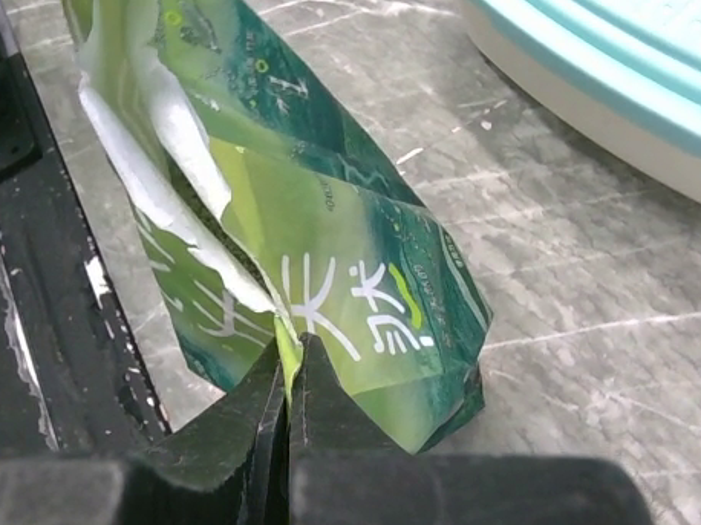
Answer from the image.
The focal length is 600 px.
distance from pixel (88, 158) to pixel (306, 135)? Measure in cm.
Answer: It's about 30.0cm.
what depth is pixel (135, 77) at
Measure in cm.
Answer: Pixel (135, 77) sits about 14.9cm away.
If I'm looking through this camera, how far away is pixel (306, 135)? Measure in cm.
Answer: Roughly 18.4cm.
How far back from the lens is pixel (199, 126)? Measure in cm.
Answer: Roughly 14.7cm from the viewpoint.
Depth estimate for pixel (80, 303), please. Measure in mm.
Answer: That's 374mm.
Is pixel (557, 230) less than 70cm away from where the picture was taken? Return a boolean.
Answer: true
